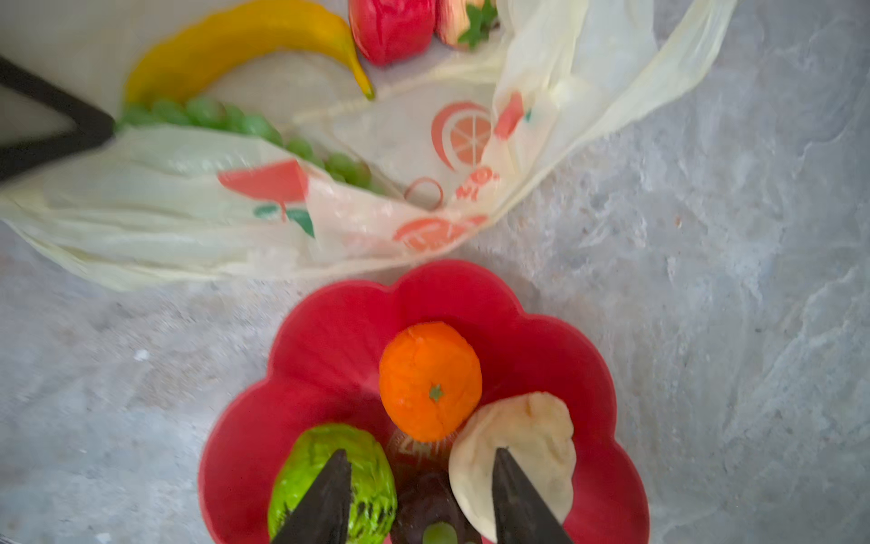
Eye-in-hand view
(1) Looking down the gripper's axis, how far ahead of the tips is the cream bulb? (Unit: inches)
Solution: 2.1 in
(2) Which one's closer to my fingers, the plastic bag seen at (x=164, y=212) or the red flower-shaped plate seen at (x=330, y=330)?
Solution: The red flower-shaped plate
(3) Checking alignment with the curved yellow banana: does the arm go left or right?
Solution: Left
(4) Check whether the green kiwi-like ball lies right of the TCP.
Solution: Nope
(5) In this image, how far are the gripper's fingertips from the dark mangosteen? (Unit: inches)
Solution: 4.3 in
(6) Distance of the strawberry from the gripper fingertips? (Unit: inches)
Solution: 11.8 in
(7) how much to nudge the hand left or right for the cream bulb
(Unit: inches)
Solution: 2.2 in right
